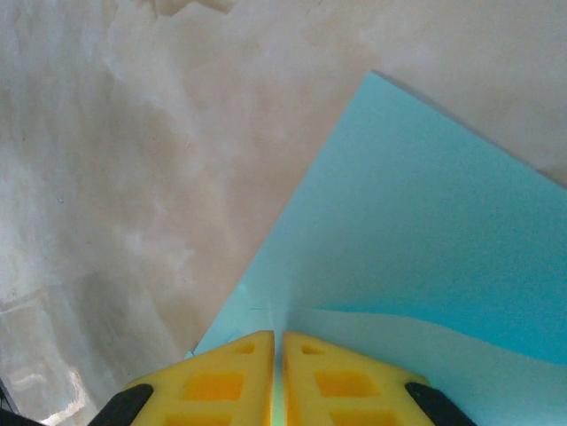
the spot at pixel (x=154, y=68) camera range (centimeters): 12
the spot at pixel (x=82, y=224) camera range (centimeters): 16
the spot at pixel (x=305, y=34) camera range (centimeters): 8
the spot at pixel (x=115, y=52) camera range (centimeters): 13
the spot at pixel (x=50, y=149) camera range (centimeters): 18
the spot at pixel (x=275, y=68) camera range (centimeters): 9
